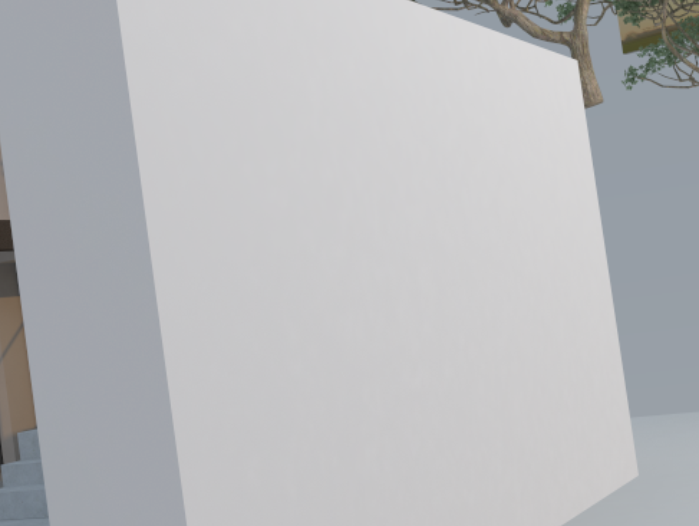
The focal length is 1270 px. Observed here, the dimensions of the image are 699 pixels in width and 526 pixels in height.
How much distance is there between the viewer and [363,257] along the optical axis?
15.0 feet

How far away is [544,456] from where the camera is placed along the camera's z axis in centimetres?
586

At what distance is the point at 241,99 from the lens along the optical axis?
398 centimetres

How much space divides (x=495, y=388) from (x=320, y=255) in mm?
1498

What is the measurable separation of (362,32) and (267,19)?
698 millimetres

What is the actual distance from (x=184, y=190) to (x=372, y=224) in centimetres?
116

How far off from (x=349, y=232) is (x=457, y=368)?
95 centimetres

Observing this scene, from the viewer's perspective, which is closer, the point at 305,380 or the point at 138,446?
the point at 138,446

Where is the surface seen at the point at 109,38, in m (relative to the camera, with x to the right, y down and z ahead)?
(-0.66, -0.62, 3.50)

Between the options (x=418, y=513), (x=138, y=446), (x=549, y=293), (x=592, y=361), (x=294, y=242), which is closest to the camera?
(x=138, y=446)

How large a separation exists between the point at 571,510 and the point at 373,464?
2.00 m

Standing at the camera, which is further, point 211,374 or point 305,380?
point 305,380

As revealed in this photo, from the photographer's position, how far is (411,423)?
4.70 meters

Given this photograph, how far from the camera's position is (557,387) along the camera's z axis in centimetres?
615

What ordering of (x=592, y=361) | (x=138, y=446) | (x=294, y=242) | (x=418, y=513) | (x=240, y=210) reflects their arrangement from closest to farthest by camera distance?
(x=138, y=446)
(x=240, y=210)
(x=294, y=242)
(x=418, y=513)
(x=592, y=361)

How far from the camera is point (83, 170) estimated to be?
3554mm

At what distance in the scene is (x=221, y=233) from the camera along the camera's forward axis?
377 cm

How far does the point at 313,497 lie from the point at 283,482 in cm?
18

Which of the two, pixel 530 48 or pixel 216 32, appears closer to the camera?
pixel 216 32

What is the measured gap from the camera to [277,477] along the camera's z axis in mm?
3851

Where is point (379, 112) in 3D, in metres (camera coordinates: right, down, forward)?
(0.11, -0.57, 4.84)

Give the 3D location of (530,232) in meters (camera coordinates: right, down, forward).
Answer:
(0.87, -0.15, 6.12)

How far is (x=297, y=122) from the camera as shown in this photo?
4.28m
